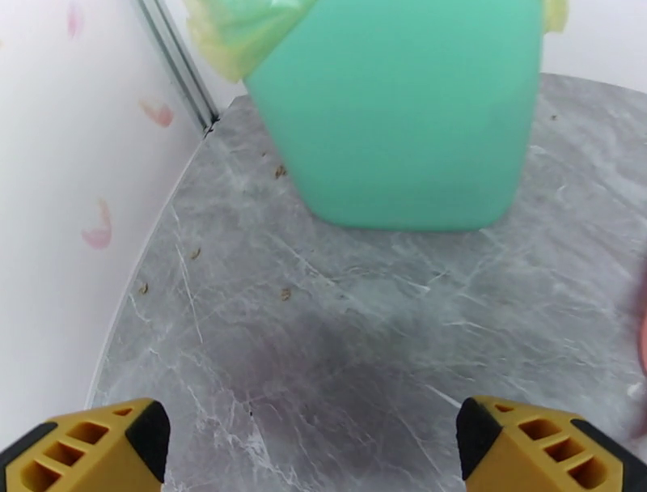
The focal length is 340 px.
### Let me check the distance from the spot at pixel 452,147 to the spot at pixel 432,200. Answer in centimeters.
Approx. 4.6 cm

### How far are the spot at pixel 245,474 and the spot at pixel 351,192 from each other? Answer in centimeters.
Approx. 19.5 cm

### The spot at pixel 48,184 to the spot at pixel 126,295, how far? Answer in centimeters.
Approx. 15.2 cm

